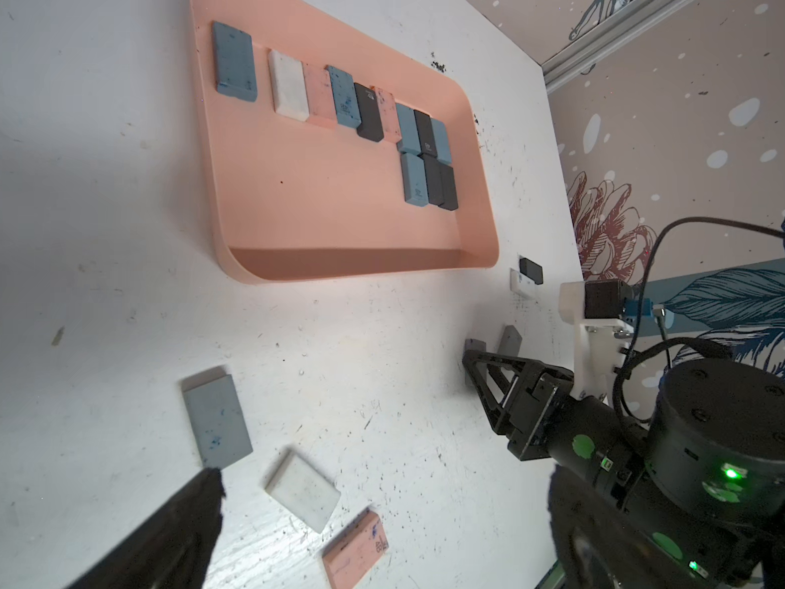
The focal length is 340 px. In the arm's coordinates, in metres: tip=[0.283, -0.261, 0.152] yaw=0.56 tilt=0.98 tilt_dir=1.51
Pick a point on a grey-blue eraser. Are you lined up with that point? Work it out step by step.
Grey-blue eraser: pixel (217, 419)
Going straight down, the gripper lands at: (234, 440)
Error right in the image ≈ -0.010 m
Error up in the image ≈ 0.011 m
Image right, in the arm's axes = (cos(yaw), sin(yaw)) = (cos(0.56), sin(0.56)) = (0.847, 0.531)
Image up, in the arm's axes = (-sin(yaw), cos(yaw)) = (-0.531, 0.847)
Move = error right * image right + error up * image up = -0.010 * (0.847, 0.531) + 0.011 * (-0.531, 0.847) = (-0.014, 0.004) m
Target = tip + move = (0.283, -0.261) + (-0.014, 0.004) = (0.269, -0.257) m
Length of the move = sqrt((-0.014)^2 + 0.004^2) = 0.015 m
Lined up (within 0.02 m)? 0.015 < 0.02, so yes
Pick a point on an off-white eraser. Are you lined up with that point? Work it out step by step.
Off-white eraser: pixel (303, 489)
Going straight down, the gripper lands at: (234, 440)
Error right in the image ≈ 0.046 m
Error up in the image ≈ -0.031 m
Image right, in the arm's axes = (cos(yaw), sin(yaw)) = (cos(0.56), sin(0.56)) = (0.847, 0.531)
Image up, in the arm's axes = (-sin(yaw), cos(yaw)) = (-0.531, 0.847)
Move = error right * image right + error up * image up = 0.046 * (0.847, 0.531) + (-0.031) * (-0.531, 0.847) = (0.055, -0.002) m
Target = tip + move = (0.283, -0.261) + (0.055, -0.002) = (0.338, -0.263) m
Length of the move = sqrt(0.055^2 + (-0.002)^2) = 0.055 m
Lined up (within 0.02 m)? 0.055 >= 0.02, so no
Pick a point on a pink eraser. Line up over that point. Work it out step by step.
Pink eraser: pixel (353, 551)
Going straight down, the gripper lands at: (234, 440)
Error right in the image ≈ 0.085 m
Error up in the image ≈ -0.072 m
Image right, in the arm's axes = (cos(yaw), sin(yaw)) = (cos(0.56), sin(0.56)) = (0.847, 0.531)
Image up, in the arm's axes = (-sin(yaw), cos(yaw)) = (-0.531, 0.847)
Move = error right * image right + error up * image up = 0.085 * (0.847, 0.531) + (-0.072) * (-0.531, 0.847) = (0.110, -0.016) m
Target = tip + move = (0.283, -0.261) + (0.110, -0.016) = (0.393, -0.277) m
Length of the move = sqrt(0.110^2 + (-0.016)^2) = 0.111 m
Lined up before moving (within 0.02 m)? 0.111 >= 0.02, so no
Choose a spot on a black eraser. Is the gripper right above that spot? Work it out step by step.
Black eraser: pixel (530, 271)
Going straight down, the gripper lands at: (234, 440)
Error right in the image ≈ 0.360 m
Error up in the image ≈ 0.170 m
Image right, in the arm's axes = (cos(yaw), sin(yaw)) = (cos(0.56), sin(0.56)) = (0.847, 0.531)
Image up, in the arm's axes = (-sin(yaw), cos(yaw)) = (-0.531, 0.847)
Move = error right * image right + error up * image up = 0.360 * (0.847, 0.531) + 0.170 * (-0.531, 0.847) = (0.215, 0.335) m
Target = tip + move = (0.283, -0.261) + (0.215, 0.335) = (0.498, 0.074) m
Length of the move = sqrt(0.215^2 + 0.335^2) = 0.398 m
Lined up (within 0.02 m)? 0.398 >= 0.02, so no
